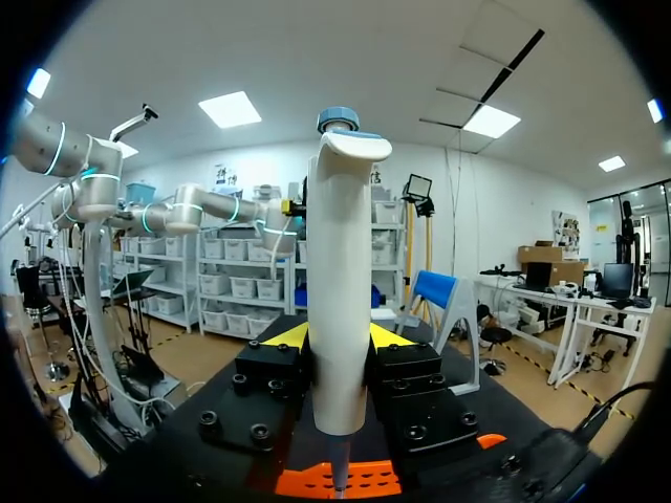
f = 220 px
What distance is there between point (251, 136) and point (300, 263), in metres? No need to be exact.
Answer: 1.92 metres.
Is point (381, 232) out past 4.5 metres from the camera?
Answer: No.
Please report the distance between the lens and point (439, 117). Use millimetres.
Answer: 2077 millimetres.
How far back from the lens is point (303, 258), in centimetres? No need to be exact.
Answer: 224 centimetres.
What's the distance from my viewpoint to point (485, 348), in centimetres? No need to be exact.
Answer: 192 centimetres.
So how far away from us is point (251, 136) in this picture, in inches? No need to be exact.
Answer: 103 inches.
